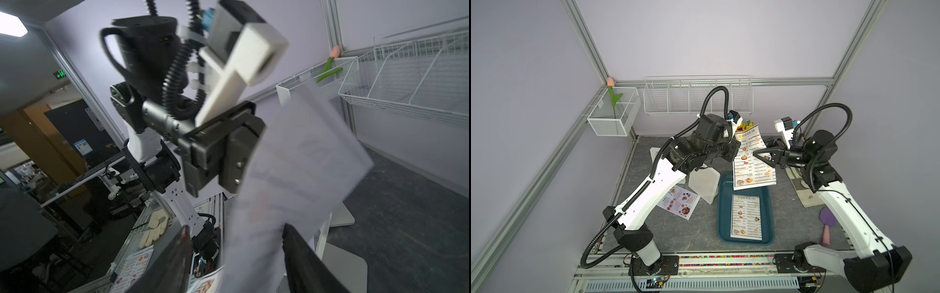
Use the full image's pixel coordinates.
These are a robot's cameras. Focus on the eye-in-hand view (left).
Input: Please estimate how far the spot at pixel 420,137 lies from the spot at pixel 396,128. (Unit: cm)
Output: 7.5 cm.
Input: Does the spot at pixel 185,203 or the spot at pixel 159,259 sit farther from the camera?
Output: The spot at pixel 185,203.
Input: I want to know how far the spot at pixel 192,141 is from the camera. (Unit: cm)
Output: 12.7 cm.
Input: Quick one: depth of the spot at pixel 362,241 in cm?
Output: 43.9 cm.
Input: Tell me the distance from the viewpoint to the spot at pixel 396,128. (Unit: cm)
Output: 58.5 cm.
Input: Can you estimate how far the spot at pixel 192,141 is from the spot at pixel 185,203 in cm?
Output: 40.4 cm.
